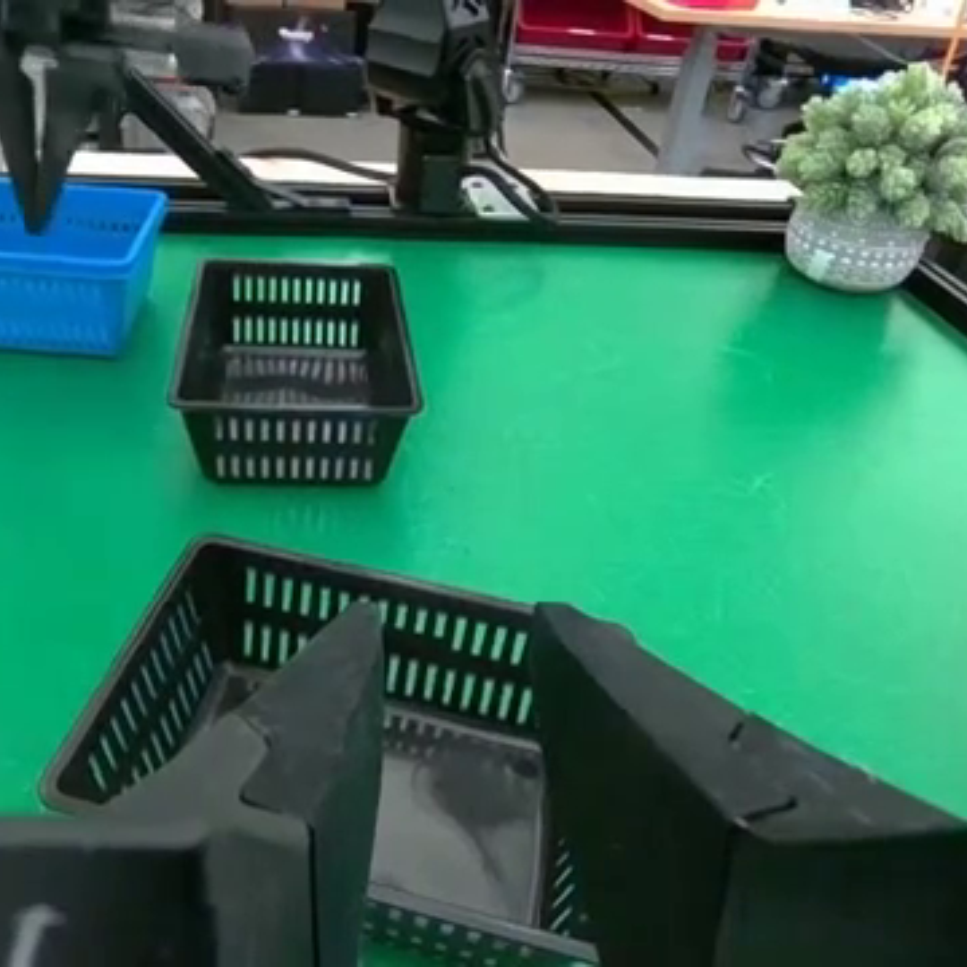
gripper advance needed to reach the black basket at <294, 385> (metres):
0.373
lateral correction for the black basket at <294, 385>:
left
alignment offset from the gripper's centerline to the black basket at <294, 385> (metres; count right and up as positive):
[-0.055, -0.058]
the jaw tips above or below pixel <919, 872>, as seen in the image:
above
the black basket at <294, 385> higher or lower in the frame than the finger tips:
higher
